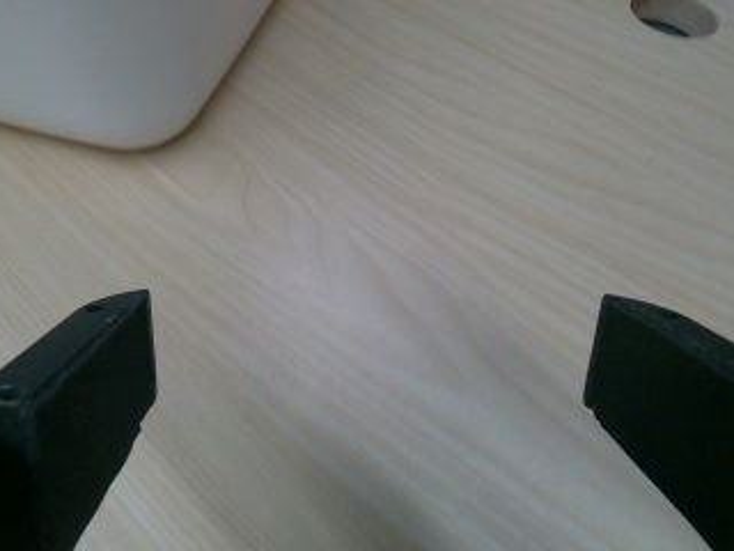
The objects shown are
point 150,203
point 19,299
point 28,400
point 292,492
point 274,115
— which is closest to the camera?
point 28,400

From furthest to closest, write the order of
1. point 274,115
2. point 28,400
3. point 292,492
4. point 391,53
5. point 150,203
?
point 391,53 → point 274,115 → point 150,203 → point 292,492 → point 28,400

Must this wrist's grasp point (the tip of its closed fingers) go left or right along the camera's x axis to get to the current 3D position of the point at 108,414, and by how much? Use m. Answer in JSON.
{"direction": "left", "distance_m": 0.036}

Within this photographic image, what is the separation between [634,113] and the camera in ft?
0.847

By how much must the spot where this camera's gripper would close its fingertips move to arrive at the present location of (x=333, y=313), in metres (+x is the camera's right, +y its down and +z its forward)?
(-0.010, 0.007, 0.068)

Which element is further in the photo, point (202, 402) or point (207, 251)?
point (207, 251)

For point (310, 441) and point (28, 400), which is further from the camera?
point (310, 441)

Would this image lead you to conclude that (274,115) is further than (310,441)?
Yes

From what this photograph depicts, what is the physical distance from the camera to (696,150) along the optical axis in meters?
0.248

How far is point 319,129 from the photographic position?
8.97 inches

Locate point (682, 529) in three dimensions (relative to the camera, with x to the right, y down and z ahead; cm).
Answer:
(9.3, 7.5, 15.6)

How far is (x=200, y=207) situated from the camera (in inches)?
7.82

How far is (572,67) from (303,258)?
0.186 meters

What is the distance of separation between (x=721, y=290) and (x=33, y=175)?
282 mm

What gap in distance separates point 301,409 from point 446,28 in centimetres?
22.4

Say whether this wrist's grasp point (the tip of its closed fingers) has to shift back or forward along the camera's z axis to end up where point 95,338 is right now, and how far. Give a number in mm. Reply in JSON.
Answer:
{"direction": "back", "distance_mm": 44}

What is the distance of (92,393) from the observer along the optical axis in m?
0.066

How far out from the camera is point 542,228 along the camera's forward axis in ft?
0.690

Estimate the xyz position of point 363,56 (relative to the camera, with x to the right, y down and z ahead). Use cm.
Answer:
(-0.2, -11.3, 25.8)

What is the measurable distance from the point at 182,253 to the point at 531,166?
0.508 feet

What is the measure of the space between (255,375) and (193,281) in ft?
0.146

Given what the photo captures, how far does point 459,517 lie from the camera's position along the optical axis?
0.493 ft

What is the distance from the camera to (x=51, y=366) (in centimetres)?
6.1

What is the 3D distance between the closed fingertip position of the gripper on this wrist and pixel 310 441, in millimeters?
65

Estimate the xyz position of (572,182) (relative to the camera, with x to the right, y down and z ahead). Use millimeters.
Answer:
(89, -41, 227)

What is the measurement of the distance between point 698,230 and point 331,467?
0.180 m

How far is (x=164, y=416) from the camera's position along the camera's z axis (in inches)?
6.09
